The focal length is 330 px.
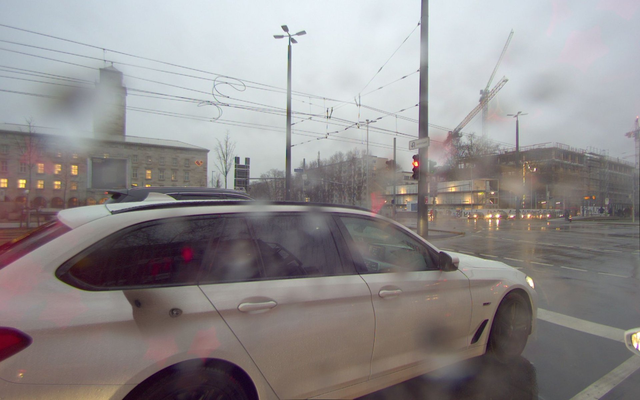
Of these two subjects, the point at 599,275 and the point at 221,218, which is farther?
the point at 599,275

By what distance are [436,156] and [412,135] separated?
1380 mm

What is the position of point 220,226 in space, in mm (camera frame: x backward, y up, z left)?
(-2053, -147, 636)

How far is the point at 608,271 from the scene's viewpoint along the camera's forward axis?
7.30 meters

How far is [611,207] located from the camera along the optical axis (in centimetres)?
6173

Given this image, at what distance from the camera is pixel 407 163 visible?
15.0 metres

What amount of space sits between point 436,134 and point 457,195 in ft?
226

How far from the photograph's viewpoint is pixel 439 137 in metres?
14.3

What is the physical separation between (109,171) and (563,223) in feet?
193

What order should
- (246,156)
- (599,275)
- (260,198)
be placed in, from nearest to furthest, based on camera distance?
(260,198) < (599,275) < (246,156)

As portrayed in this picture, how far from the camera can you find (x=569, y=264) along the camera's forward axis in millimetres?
7989

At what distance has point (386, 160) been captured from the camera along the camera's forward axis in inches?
603

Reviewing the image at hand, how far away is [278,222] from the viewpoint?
2234 mm

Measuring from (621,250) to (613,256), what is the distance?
1.96 meters

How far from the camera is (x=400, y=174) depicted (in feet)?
49.7

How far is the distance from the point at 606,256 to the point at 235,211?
11.3 m

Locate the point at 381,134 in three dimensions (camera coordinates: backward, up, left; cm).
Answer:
(-1505, 302, -269)

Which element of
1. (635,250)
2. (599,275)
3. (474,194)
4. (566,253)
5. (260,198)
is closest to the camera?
(260,198)

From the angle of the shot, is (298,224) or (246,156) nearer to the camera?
(298,224)

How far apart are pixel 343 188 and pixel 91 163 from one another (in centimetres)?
3654

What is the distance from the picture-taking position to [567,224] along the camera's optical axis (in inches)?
1469

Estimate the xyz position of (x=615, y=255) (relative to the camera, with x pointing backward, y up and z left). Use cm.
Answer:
(-939, -147, -839)
